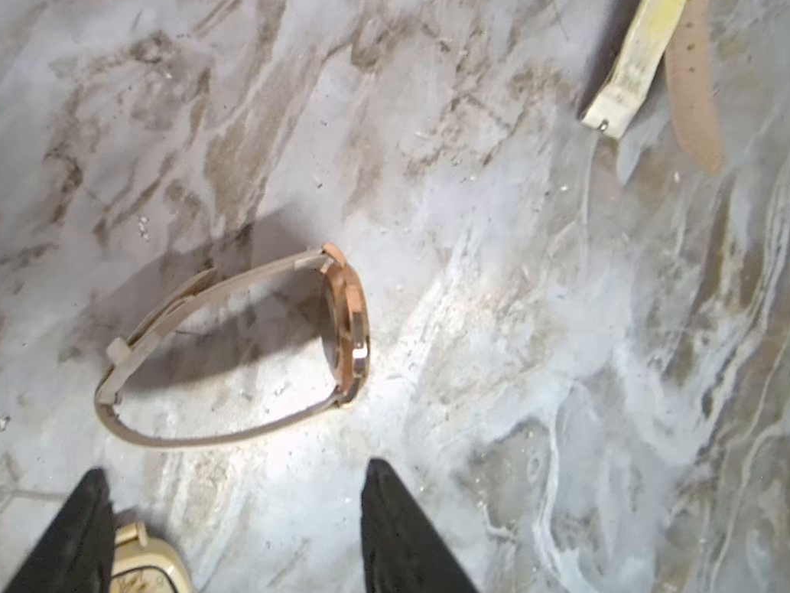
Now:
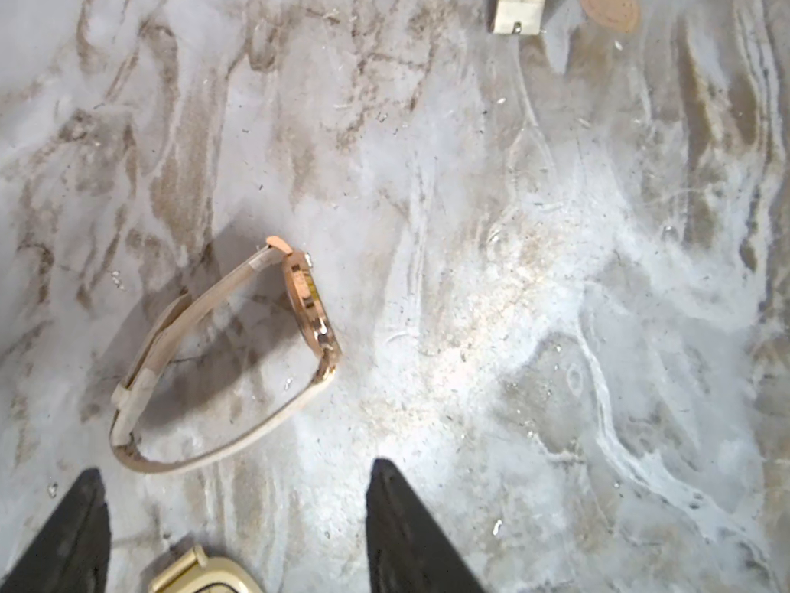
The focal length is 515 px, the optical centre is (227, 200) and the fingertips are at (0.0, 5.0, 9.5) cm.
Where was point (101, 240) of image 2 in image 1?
[139, 180]
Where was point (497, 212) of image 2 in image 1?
[524, 291]
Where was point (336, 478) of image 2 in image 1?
[295, 493]
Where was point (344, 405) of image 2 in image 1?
[326, 426]
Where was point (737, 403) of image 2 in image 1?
[653, 527]
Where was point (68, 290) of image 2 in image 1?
[87, 219]
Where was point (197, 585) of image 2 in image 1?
[132, 564]
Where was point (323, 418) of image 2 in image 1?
[302, 433]
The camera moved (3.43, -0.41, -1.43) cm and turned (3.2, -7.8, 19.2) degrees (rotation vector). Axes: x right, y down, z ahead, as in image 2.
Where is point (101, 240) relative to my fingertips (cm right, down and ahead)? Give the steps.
In image 1: (139, 180)
Lens distortion: small
With the camera's turn undone = (139, 180) rotated by (-3.2, 7.8, -19.2) degrees = (212, 226)
Parallax in x = 212 - 101 = 111 px
Pixels from centre = 212 - 227 = -15 px
Depth = (focal length * move right - pixels from centre * move ahead) / parallax = (515 * 3.43 - (-15) * (-1.43)) / 111 = (1766.45 - 21.45) / 111 = 1745 / 111 = 15.7 cm
Right of the camera = (x - centre x) * depth / focal length = (101 - 227) * 15.7 / 515 = -3.8 cm
Down from the camera = (y - centre y) * depth / focal length = (240 - 200) * 15.7 / 515 = 1.2 cm
Offset = (right, down, depth) - fingertips = (-3.8, 1.2, 15.7) - (0.0, 5.0, 9.5) = (-3.8, -3.8, 6.2) cm
If I closed now, would that point be between the fingertips? no
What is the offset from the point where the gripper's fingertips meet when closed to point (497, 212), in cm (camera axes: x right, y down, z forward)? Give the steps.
In image 1: (524, 291)
Lens distortion: small
With the camera's turn undone = (524, 291) rotated by (-3.2, 7.8, -19.2) degrees = (648, 204)
Parallax in x = 648 - 497 = 151 px
Pixels from centre = 648 - 227 = 421 px
Depth = (focal length * move right - pixels from centre * move ahead) / parallax = (515 * 3.43 - 421 * (-1.43)) / 151 = (1766.45 - (-602.03)) / 151 = 2368.48 / 151 = 15.7 cm
Right of the camera = (x - centre x) * depth / focal length = (497 - 227) * 15.7 / 515 = 8.2 cm
Down from the camera = (y - centre y) * depth / focal length = (212 - 200) * 15.7 / 515 = 0.4 cm
Offset = (right, down, depth) - fingertips = (8.2, 0.4, 15.7) - (0.0, 5.0, 9.5) = (8.2, -4.6, 6.2) cm
If I closed now, would that point be between the fingertips? no
